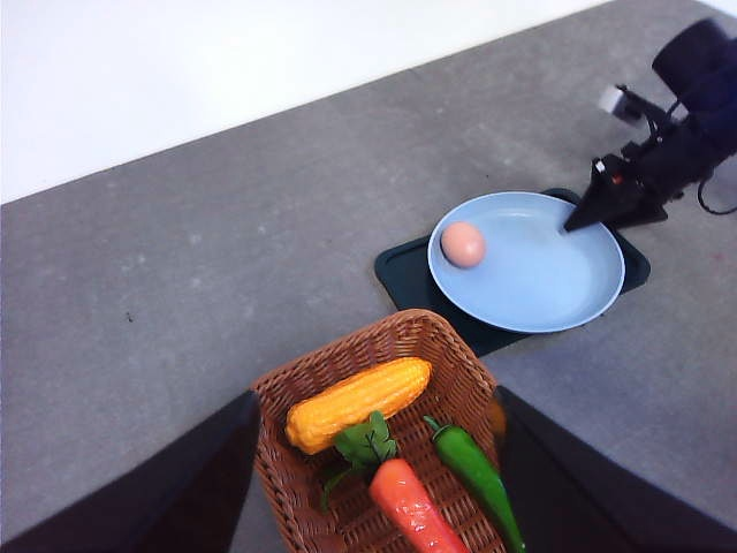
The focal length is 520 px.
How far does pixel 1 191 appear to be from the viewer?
0.703 metres

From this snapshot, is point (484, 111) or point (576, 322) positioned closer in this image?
point (576, 322)

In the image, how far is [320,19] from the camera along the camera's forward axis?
753mm

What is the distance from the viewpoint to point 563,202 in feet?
2.021

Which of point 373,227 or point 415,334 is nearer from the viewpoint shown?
point 415,334

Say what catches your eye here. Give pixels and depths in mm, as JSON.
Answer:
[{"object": "pinkish egg", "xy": [463, 244], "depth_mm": 570}, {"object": "reddish carrot", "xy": [409, 513], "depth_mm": 388}, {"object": "blue plate", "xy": [540, 277], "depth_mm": 579}, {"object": "green pepper", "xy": [478, 478], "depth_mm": 406}, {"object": "yellow corn cob", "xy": [358, 402], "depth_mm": 435}, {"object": "flat black tray", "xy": [402, 271], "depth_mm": 596}]

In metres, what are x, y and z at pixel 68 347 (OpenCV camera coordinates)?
(-0.335, 0.076, 0.559)

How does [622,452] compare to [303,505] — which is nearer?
[303,505]

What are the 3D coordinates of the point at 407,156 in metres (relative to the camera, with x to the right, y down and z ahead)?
(0.033, -0.168, 0.734)

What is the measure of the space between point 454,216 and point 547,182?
0.155 meters

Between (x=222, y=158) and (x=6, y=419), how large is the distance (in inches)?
16.43

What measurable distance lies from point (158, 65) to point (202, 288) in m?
0.316

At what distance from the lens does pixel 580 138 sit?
738mm

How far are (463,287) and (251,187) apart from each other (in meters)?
0.328

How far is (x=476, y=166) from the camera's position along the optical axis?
28.07 inches

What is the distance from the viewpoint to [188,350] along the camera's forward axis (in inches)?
21.61

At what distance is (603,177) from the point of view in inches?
21.61

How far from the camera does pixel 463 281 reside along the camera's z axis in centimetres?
57.9
